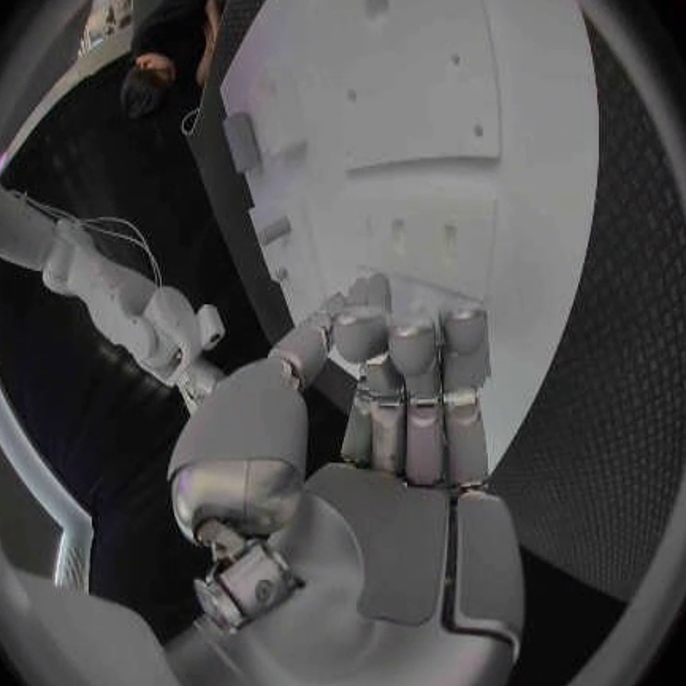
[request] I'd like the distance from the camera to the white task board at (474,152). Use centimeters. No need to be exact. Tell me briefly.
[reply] The depth is 8 centimeters.
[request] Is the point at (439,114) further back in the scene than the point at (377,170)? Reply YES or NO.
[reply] NO
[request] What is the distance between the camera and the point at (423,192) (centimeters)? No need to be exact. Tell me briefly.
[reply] Estimated at 11 centimeters.
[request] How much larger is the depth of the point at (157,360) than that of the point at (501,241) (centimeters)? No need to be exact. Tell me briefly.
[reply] Looks like 17 centimeters.
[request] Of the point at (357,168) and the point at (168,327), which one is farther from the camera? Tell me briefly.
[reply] The point at (168,327) is more distant.
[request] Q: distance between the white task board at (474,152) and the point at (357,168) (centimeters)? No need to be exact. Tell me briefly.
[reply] They're about 8 centimeters apart.
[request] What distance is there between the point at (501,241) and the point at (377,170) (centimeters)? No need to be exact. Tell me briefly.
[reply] ~9 centimeters
